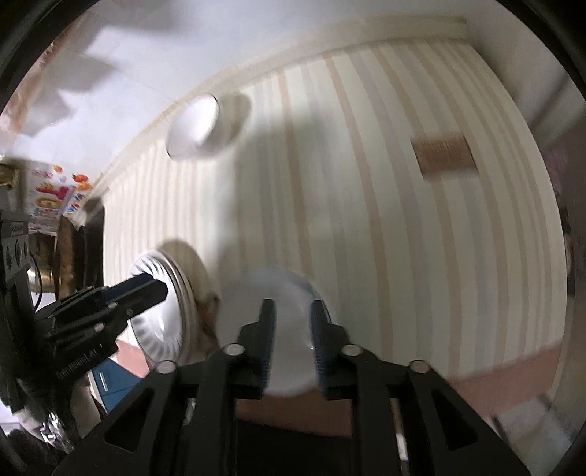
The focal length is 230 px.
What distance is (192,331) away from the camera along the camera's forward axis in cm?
28.4

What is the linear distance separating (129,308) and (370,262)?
9.14 inches

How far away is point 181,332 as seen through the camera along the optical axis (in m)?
0.288

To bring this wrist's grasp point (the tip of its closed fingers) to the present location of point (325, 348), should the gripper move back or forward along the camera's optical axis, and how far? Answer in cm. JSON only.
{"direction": "back", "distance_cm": 5.1}

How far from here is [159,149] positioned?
1.348 feet

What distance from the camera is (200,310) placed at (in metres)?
0.323

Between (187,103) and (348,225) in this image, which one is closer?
(348,225)

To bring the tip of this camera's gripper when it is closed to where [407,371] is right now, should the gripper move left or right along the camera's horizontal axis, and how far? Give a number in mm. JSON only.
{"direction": "right", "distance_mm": 40}

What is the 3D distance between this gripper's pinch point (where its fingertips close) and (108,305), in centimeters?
14.5

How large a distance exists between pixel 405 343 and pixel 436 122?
261mm

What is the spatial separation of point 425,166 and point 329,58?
23.2 cm

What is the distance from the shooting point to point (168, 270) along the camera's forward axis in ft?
1.011

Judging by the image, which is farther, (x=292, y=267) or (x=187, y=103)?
(x=187, y=103)

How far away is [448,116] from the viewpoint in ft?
0.637

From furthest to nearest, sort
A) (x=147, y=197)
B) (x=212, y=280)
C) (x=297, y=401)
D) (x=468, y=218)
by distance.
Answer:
(x=147, y=197)
(x=212, y=280)
(x=297, y=401)
(x=468, y=218)

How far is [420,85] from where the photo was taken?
206mm

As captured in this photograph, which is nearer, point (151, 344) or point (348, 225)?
point (348, 225)

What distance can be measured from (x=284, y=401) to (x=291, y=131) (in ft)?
1.207

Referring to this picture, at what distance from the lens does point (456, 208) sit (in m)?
0.195

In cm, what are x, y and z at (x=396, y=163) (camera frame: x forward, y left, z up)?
(22.3, -11.8, 9.5)

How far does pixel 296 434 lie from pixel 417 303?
0.249 metres

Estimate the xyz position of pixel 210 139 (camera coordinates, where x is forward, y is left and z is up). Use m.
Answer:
(0.270, 0.111, 0.148)

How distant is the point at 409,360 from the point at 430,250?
0.123 metres

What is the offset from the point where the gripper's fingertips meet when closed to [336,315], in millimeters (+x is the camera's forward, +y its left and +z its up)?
(114, -49, -39)

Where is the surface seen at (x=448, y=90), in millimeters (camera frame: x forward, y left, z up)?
(190, -207, 208)

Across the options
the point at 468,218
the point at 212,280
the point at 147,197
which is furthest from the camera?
the point at 147,197

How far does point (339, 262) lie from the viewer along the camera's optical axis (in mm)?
245
